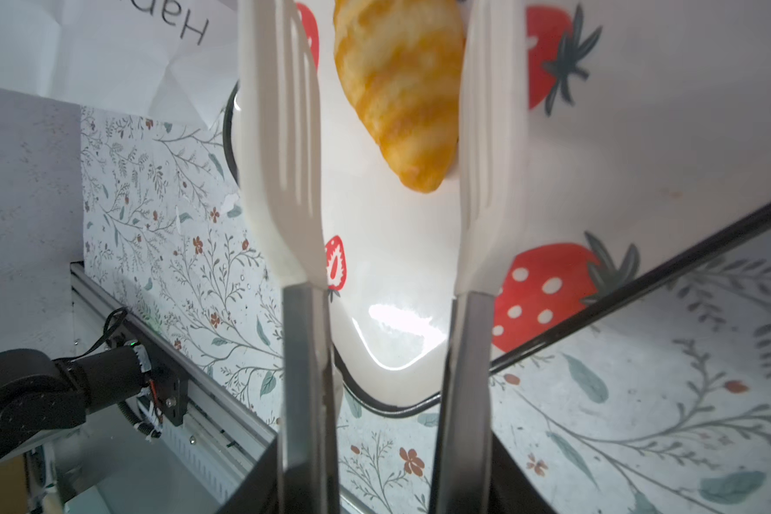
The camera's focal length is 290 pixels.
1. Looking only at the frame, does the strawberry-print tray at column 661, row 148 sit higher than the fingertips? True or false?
True
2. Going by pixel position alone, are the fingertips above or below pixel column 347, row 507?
Above
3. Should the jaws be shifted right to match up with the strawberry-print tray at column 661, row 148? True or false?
True
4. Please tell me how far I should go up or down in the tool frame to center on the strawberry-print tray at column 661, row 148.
Up: 6.9 centimeters
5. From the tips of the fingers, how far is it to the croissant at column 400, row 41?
14.4 centimeters
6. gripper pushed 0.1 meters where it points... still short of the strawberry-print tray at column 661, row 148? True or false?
False
